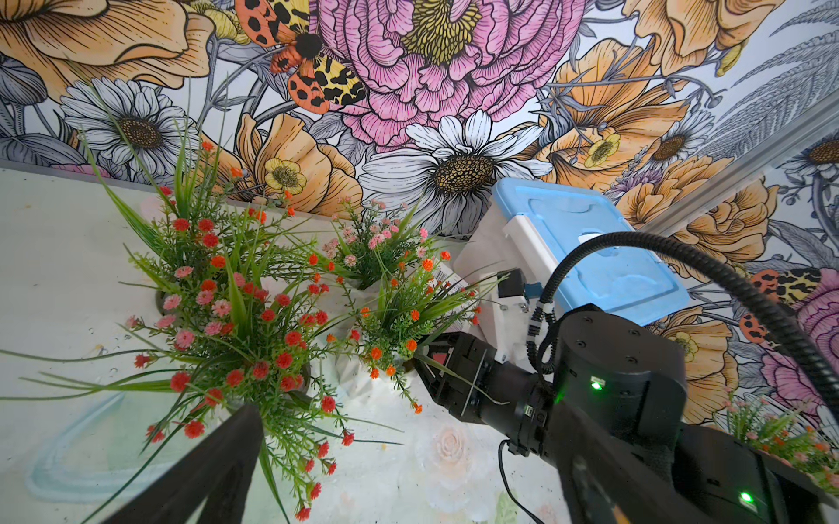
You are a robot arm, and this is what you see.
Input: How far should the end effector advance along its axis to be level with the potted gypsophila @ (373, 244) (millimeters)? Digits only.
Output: 181
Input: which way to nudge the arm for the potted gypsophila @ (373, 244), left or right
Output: left
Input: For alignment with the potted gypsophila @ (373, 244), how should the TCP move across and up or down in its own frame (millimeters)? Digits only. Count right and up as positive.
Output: [-34, -26]
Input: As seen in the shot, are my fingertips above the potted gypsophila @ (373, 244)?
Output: no
